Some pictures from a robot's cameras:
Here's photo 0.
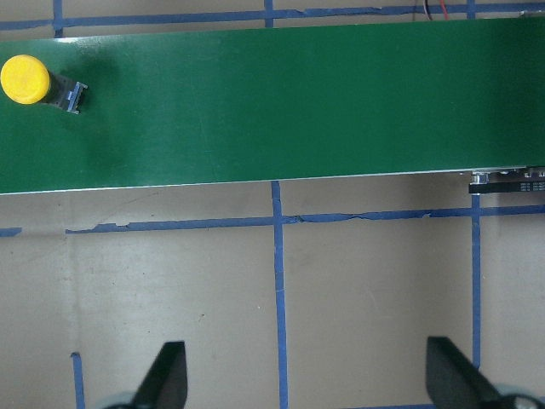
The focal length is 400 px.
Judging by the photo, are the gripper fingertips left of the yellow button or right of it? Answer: right
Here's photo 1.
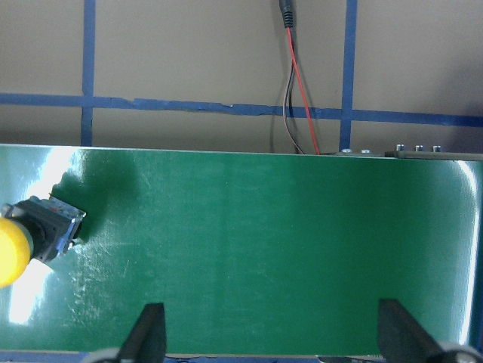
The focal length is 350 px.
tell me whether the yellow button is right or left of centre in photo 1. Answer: left
